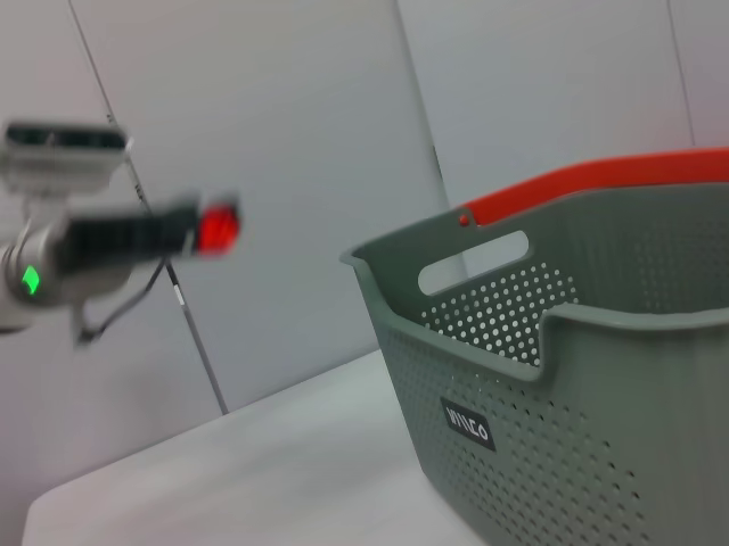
depth from camera for point (119, 122) ~0.781 m
Where along the depth axis is point (688, 516), counting from the camera? ~0.270 m
Would you say point (384, 75) or point (427, 250) is farther from the camera? point (384, 75)
Point (313, 155) and point (596, 386): which one is nearer to the camera? point (596, 386)
